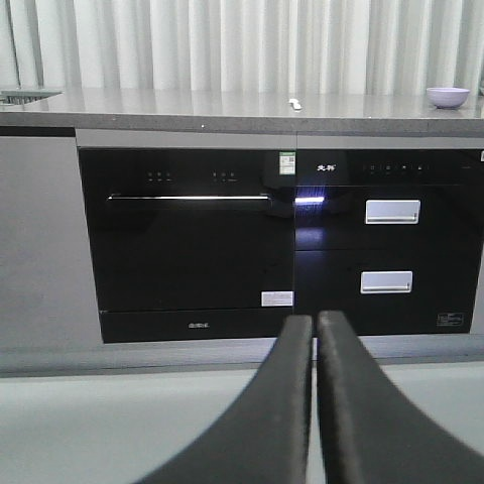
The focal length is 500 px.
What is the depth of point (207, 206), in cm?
142.2
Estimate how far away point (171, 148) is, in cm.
135.8
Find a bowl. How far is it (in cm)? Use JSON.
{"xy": [447, 98], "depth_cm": 153.9}
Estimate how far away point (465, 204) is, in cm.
150.0
